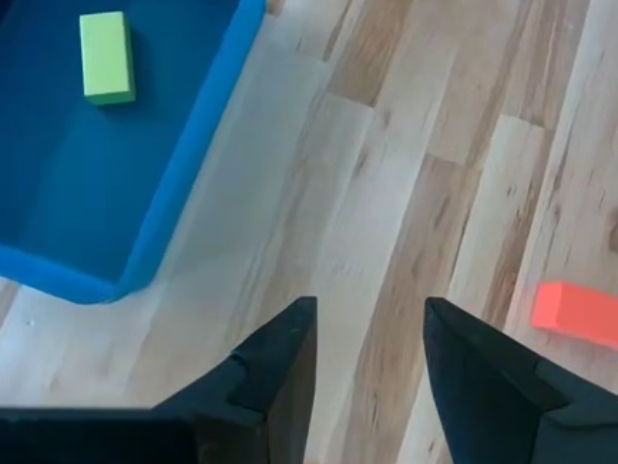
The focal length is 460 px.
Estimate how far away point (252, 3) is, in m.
0.298
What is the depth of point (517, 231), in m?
0.326
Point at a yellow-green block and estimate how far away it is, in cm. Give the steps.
Pixel: (103, 27)
Endpoints: (103, 12), (110, 103)
Size in the image = √((110 − 103)² + (103 − 12)²) = 91 px
Physical size ≈ 6.3 cm
Distance from the camera = focal length × physical size / size in the image = 460 × 6.3 / 91 = 31.8 cm
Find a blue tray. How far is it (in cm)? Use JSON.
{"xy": [37, 181], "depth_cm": 30.8}
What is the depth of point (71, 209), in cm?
30.6
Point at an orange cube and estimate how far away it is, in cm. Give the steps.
Pixel: (587, 315)
Endpoints: (585, 339), (598, 292)
Size in the image = √((598 − 585)² + (339 − 292)²) = 49 px
Physical size ≈ 3.1 cm
Distance from the camera = focal length × physical size / size in the image = 460 × 3.1 / 49 = 29.1 cm
